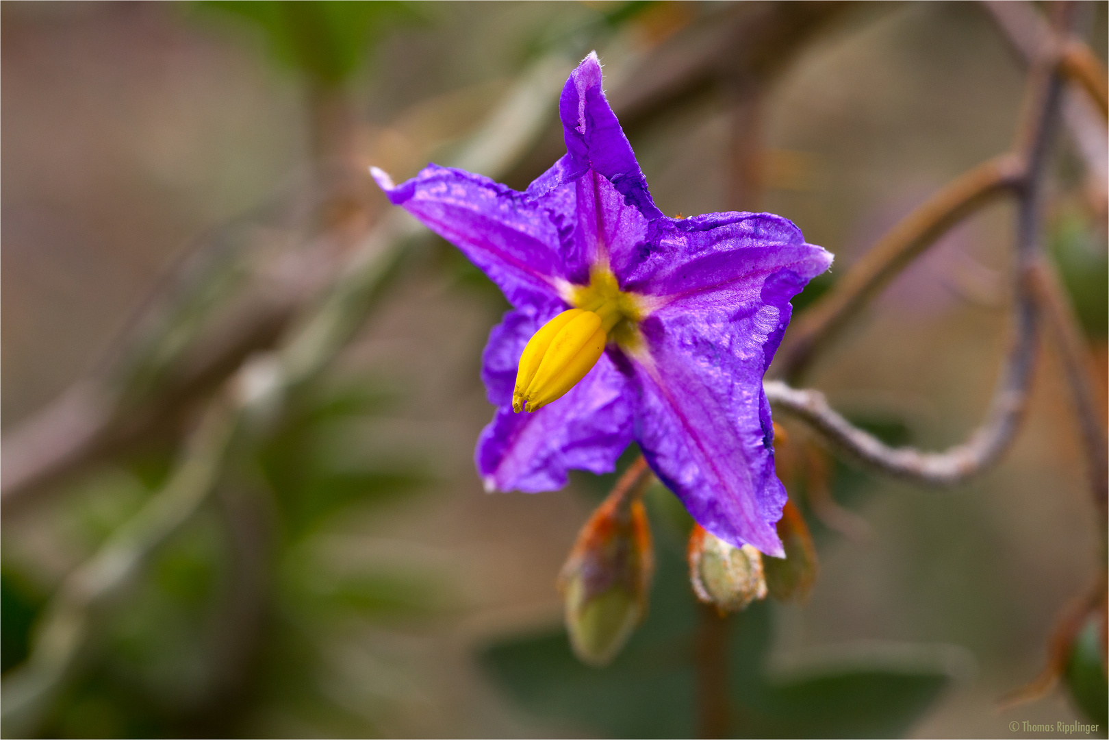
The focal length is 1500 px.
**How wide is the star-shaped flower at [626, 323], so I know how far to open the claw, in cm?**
About 3.0 cm, judging by the image.

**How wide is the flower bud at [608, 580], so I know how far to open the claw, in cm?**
About 0.6 cm, judging by the image.

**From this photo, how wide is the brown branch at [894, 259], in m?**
0.003 m or so.

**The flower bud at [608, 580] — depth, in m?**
Its depth is about 0.096 m.

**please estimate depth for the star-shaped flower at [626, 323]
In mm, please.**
Depth: 92 mm.

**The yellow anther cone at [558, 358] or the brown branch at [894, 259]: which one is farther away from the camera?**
I'd go with the brown branch.

